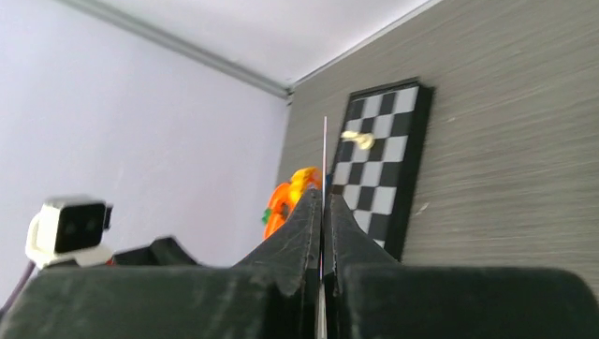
What distance separates the point at (183, 212) from the camera? A rough figure will do.

Approximately 86 cm

Please tell me whether the point at (144, 309) or the point at (461, 110) is farther from the camera.

The point at (461, 110)

in the picture how much farther away the point at (432, 27) is than the point at (189, 303)
A rough figure will do.

Approximately 57 cm

Let me know whether the point at (536, 254) is farther from the camera than 20 cm.

Yes

What is the depth value of the point at (284, 81)? A rough figure will do.

Approximately 100 cm

